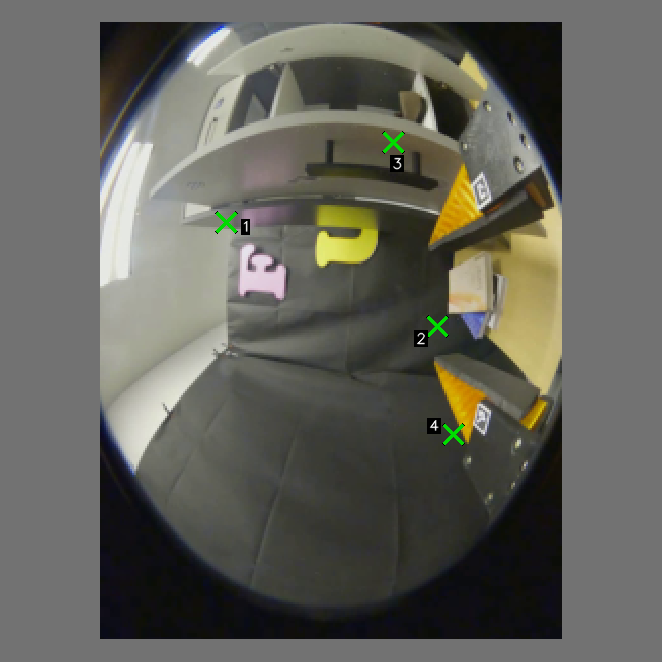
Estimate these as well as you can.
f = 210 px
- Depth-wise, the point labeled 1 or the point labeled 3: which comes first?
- the point labeled 3
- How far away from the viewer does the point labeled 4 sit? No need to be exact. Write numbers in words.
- five hundred ninety-four millimetres
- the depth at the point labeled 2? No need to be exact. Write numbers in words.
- nine hundred thirty-three millimetres
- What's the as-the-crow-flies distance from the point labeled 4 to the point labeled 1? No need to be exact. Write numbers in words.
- one thousand one hundred ninety-nine millimetres
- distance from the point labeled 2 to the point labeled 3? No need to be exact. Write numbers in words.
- nine hundred ninety-two millimetres
